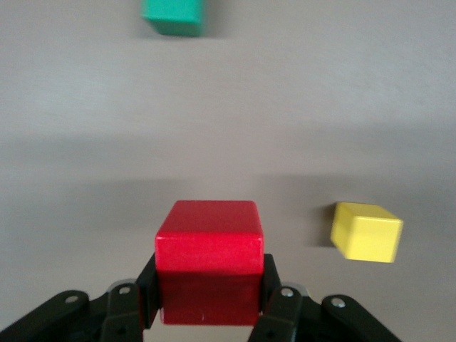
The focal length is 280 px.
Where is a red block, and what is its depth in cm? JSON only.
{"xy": [209, 246], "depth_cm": 12.8}
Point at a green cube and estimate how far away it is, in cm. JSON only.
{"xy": [173, 16], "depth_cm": 24.9}
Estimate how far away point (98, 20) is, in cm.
29.7
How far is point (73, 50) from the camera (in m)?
0.304
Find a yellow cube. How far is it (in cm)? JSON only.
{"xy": [365, 232], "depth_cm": 29.2}
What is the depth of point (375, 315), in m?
0.367
